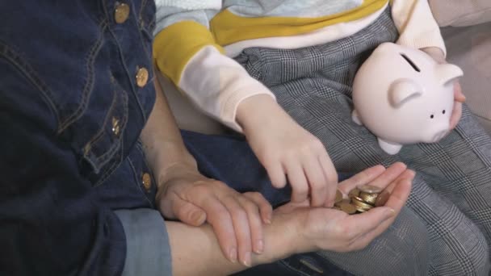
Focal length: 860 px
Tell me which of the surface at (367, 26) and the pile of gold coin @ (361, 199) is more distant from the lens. surface at (367, 26)
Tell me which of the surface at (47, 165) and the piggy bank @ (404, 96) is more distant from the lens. piggy bank @ (404, 96)
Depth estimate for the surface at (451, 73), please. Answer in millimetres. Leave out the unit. 1014
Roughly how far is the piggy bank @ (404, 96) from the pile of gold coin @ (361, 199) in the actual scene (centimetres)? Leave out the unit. 14
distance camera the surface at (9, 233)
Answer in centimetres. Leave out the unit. 72
